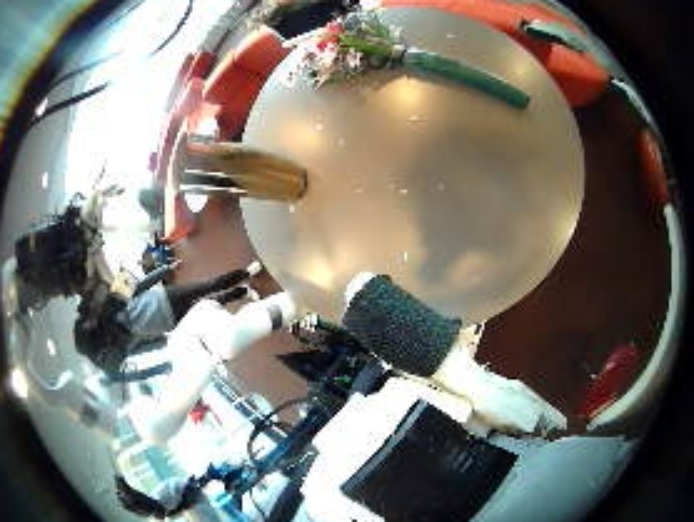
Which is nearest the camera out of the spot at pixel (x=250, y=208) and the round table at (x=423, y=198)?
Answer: The round table at (x=423, y=198)
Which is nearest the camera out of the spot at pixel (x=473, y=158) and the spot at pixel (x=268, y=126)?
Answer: The spot at pixel (x=473, y=158)
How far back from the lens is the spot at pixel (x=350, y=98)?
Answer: 343mm
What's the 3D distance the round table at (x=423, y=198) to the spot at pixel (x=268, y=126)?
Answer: 498mm
